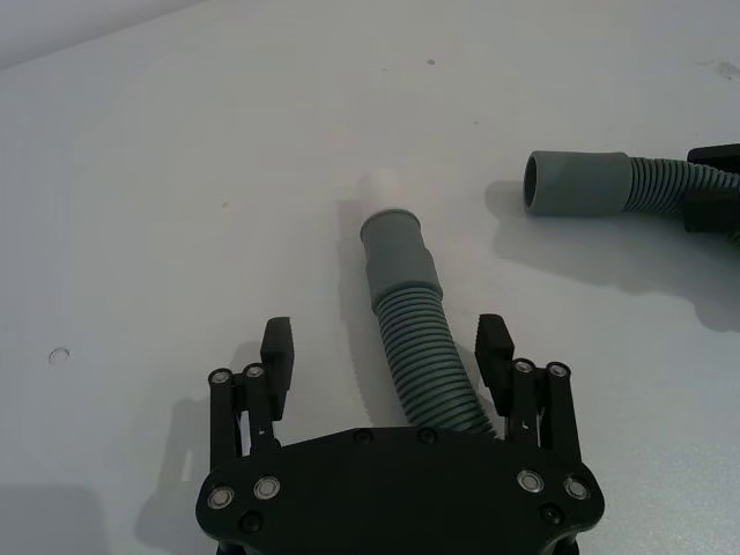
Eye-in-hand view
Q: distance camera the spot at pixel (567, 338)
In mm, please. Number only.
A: 154
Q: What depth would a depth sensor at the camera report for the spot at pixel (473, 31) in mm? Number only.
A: 267
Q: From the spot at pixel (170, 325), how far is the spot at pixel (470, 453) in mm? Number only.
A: 94
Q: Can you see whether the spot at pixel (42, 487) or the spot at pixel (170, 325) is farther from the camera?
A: spot at pixel (170, 325)
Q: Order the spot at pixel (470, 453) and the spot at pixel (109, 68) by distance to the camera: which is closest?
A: spot at pixel (470, 453)
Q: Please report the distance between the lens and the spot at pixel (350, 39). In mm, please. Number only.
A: 244
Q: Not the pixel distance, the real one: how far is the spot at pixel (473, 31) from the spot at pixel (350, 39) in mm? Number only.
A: 77
